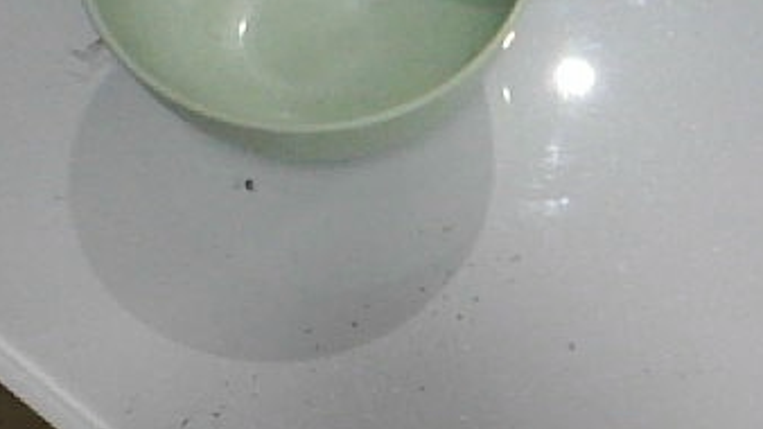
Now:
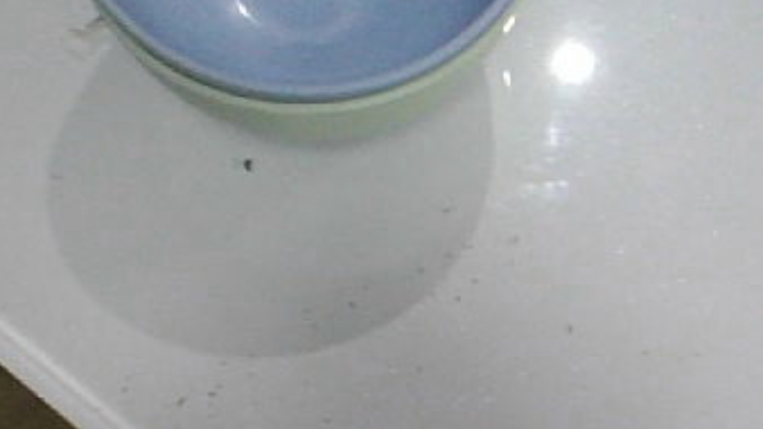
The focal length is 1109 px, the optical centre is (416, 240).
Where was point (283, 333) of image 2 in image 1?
[285, 352]
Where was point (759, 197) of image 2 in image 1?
[758, 213]
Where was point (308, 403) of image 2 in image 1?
[310, 421]
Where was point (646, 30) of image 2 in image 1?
[644, 48]
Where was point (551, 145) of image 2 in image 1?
[551, 163]
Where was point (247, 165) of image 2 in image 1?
[248, 185]
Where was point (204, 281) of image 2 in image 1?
[206, 300]
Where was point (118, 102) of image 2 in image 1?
[121, 124]
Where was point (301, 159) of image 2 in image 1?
[302, 178]
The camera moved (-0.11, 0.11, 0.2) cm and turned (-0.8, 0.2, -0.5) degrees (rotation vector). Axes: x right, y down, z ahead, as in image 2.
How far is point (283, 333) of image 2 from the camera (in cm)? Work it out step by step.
Same point in image 1: (285, 352)
Lens distortion: small
With the camera's turn undone = (285, 352) rotated by (0.8, -0.2, 0.5) degrees = (280, 335)
Shift in x = 280 - 283 = -3 px, too small to triangulate
Estimated depth ≈ 33.2 cm
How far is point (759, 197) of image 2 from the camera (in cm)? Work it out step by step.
Same point in image 1: (758, 213)
Lens distortion: small
With the camera's turn undone = (758, 213) rotated by (0.8, -0.2, 0.5) degrees = (754, 201)
Shift in x = 754 - 759 = -5 px, too small to triangulate
Estimated depth ≈ 35.1 cm
